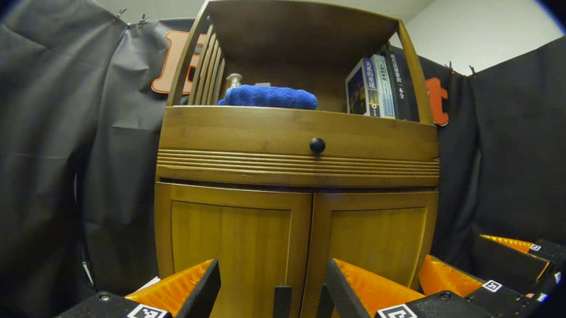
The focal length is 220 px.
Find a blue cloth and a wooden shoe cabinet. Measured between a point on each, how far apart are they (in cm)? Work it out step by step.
Blue cloth: pixel (268, 96), depth ≈ 39.6 cm
Wooden shoe cabinet: pixel (295, 150), depth ≈ 34.6 cm
Gap in the image plane ≈ 12.5 cm
Depth gap = 39.6 − 34.6 = 5.0 cm
Straight-line distance = √(gap in the image plane² + depth gap²) = √(12.5² + 5.0²) = 13.5 cm
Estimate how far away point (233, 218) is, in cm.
33.7
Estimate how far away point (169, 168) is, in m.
0.340
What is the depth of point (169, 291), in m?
0.091
